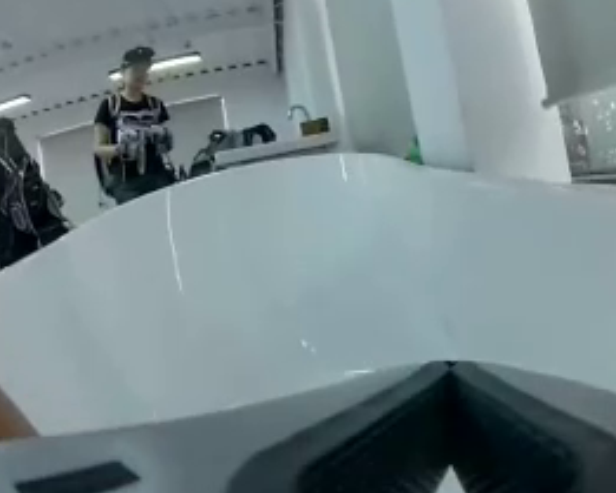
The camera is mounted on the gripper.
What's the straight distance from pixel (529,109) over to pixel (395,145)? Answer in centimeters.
approximately 87.9 centimeters

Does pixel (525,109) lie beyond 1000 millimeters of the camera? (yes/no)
no

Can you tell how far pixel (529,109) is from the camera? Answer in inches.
approximately 17.8 inches

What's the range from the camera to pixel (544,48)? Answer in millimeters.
approximately 409 millimeters

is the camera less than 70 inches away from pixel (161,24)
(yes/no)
no

